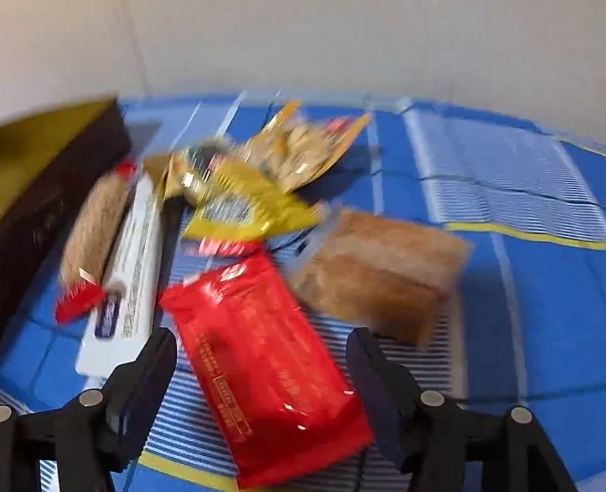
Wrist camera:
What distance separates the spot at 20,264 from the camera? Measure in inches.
6.2 in from the camera.

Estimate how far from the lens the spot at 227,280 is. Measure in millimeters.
It's roughly 149 mm from the lens.

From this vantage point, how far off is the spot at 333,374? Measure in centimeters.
12.2 cm from the camera.

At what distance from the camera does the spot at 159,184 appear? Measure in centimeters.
19.7 cm from the camera.

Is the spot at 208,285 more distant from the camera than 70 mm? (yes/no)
yes

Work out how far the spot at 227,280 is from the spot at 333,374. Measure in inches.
Best guess: 2.5 in.

